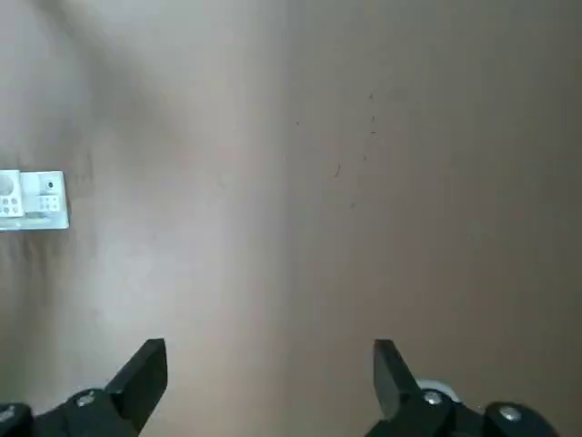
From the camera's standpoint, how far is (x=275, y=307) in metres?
0.613

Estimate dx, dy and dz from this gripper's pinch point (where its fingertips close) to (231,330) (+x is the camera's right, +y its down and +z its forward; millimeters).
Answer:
(-99, 142, 468)

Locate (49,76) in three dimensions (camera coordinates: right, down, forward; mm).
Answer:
(-412, -243, 593)

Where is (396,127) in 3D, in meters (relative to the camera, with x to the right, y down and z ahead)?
(0.168, -0.149, 0.564)

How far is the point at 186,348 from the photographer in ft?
2.079

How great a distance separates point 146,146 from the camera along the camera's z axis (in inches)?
23.46

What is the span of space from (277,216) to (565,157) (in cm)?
46.7

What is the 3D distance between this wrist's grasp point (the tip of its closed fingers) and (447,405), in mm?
80

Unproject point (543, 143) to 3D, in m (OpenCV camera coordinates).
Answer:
(0.397, -0.121, 0.551)

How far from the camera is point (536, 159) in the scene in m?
0.555

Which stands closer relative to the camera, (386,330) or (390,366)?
(390,366)

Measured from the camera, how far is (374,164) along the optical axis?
573mm

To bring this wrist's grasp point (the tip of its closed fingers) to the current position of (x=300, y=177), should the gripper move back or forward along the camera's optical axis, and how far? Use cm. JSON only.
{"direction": "forward", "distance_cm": 42.8}

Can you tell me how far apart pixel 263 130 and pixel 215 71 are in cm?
12.4

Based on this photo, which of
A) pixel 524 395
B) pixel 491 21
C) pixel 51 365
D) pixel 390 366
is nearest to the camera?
pixel 390 366

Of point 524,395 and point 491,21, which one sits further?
point 524,395

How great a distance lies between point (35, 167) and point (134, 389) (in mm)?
658

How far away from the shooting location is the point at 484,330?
59.2 centimetres

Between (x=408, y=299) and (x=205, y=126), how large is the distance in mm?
449

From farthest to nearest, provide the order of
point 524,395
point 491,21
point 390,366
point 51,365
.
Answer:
1. point 51,365
2. point 524,395
3. point 491,21
4. point 390,366

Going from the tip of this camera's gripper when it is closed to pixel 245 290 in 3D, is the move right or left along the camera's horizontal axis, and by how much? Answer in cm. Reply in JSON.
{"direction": "left", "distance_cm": 7.2}

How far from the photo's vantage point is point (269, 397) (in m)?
0.633

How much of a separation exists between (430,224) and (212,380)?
472 millimetres

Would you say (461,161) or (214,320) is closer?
(461,161)

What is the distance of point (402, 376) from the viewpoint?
0.111m

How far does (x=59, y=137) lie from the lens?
1.985 feet

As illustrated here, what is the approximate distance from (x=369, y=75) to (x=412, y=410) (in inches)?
21.67
